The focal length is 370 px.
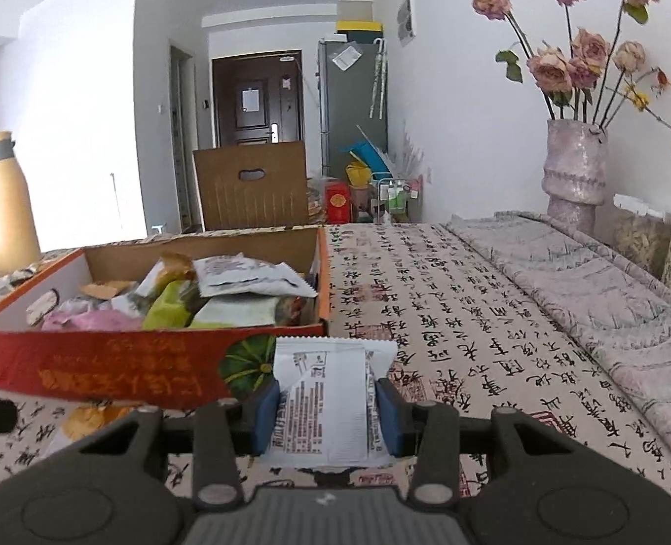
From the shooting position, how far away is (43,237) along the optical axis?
2545mm

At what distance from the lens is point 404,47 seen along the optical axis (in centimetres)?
211.2

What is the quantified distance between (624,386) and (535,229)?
450 mm

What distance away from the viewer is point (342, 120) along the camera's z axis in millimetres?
2907

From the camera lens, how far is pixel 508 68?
53.7 centimetres

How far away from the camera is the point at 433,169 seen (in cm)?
181.3

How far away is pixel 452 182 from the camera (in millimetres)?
1565

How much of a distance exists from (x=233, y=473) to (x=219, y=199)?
4.002ft

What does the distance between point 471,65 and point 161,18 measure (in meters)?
2.948

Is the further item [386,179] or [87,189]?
[87,189]

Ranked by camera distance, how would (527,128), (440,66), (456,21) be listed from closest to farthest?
(527,128) < (456,21) < (440,66)

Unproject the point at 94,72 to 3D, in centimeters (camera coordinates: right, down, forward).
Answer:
(-187.8, -164.2, 213.1)

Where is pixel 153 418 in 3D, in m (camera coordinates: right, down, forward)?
(-0.045, 0.036, 0.078)

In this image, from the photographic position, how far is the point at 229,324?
0.217 meters

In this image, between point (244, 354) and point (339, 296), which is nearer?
point (244, 354)

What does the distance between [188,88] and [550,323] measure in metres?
4.293

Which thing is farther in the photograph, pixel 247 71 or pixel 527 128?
pixel 247 71

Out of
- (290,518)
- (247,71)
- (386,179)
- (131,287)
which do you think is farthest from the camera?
(247,71)

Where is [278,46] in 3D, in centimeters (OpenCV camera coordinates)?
(-70.7, -292.4, 404.7)

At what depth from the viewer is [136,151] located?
2.429 m

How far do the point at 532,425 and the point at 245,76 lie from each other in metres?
5.029

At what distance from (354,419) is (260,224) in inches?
46.51

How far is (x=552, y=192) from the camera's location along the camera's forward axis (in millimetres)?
590
